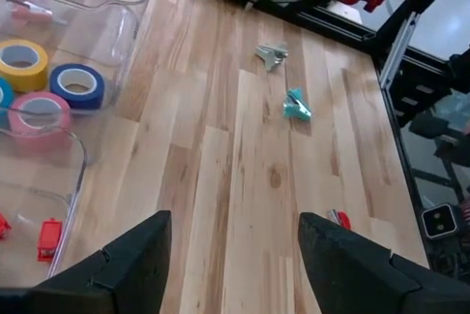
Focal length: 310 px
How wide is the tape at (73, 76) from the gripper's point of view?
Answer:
Somewhere near 60 millimeters.
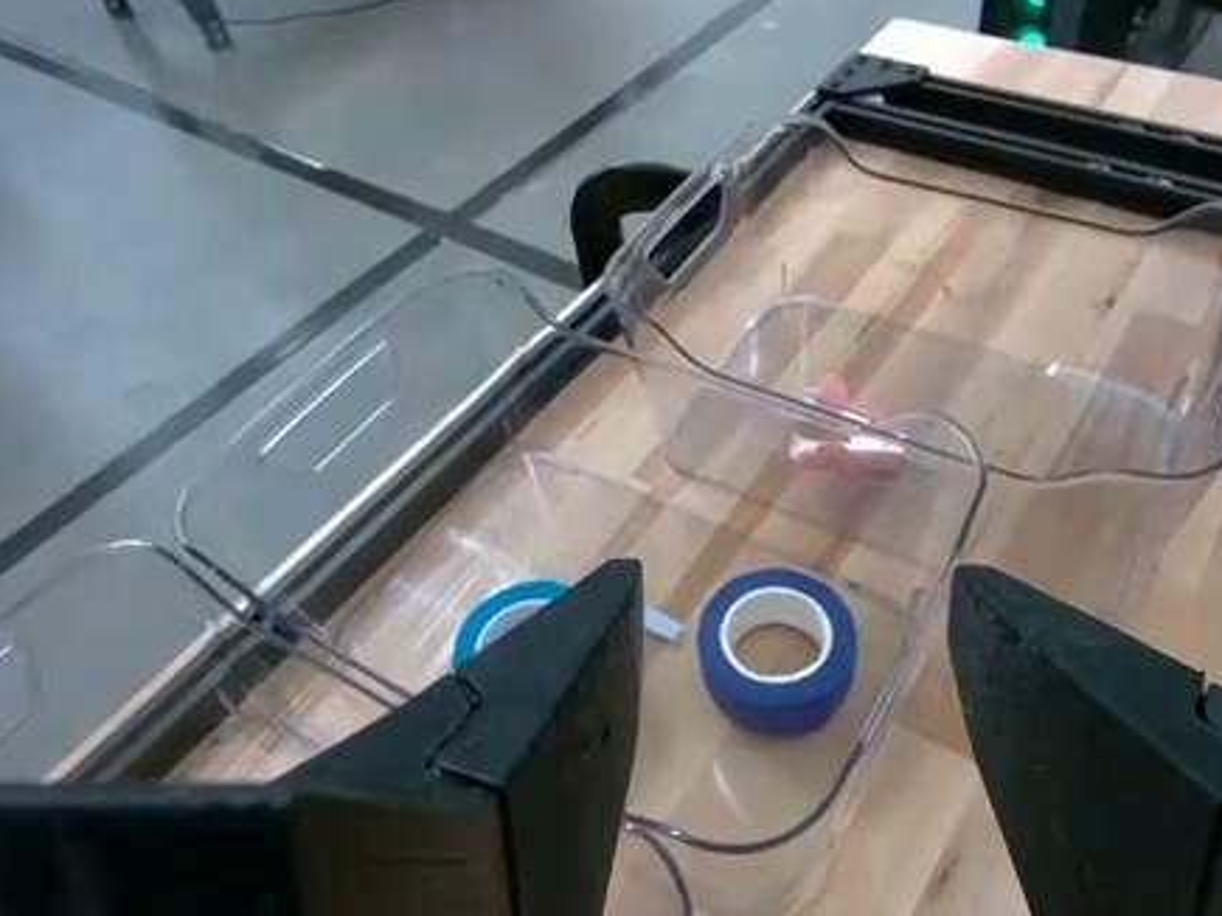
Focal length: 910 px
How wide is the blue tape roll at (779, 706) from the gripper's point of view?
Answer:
Somewhere near 60 millimeters.
